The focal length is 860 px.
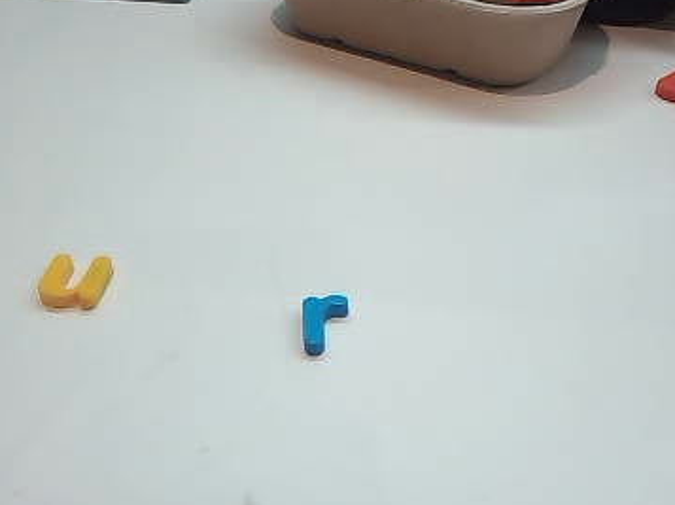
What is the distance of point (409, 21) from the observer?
433 mm

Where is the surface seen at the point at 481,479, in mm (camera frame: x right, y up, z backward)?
(42, -66, -251)

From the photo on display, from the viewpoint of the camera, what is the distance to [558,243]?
0.338 meters

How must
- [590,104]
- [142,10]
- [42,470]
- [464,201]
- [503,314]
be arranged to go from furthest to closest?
1. [142,10]
2. [590,104]
3. [464,201]
4. [503,314]
5. [42,470]

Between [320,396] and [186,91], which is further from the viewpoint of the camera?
[186,91]

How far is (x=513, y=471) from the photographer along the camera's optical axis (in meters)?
0.253

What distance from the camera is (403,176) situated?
375 mm

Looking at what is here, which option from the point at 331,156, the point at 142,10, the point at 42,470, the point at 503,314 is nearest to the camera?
the point at 42,470

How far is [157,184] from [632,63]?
10.41 inches

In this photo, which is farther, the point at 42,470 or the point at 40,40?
the point at 40,40

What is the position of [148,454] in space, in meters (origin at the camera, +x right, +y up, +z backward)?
(-0.056, -0.060, -0.259)

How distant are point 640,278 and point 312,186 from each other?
0.455 feet

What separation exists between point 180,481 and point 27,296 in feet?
0.345

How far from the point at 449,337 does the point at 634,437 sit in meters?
0.068

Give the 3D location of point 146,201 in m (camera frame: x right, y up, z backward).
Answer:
(-0.080, 0.021, -0.361)

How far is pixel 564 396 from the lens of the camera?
0.276m

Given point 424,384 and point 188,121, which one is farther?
point 188,121

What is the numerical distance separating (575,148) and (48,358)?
24.5 centimetres

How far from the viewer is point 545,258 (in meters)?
0.331

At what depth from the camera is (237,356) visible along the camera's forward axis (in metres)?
0.290

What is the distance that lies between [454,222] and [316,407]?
111mm

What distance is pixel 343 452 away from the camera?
259mm

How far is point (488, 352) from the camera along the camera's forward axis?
11.47 inches
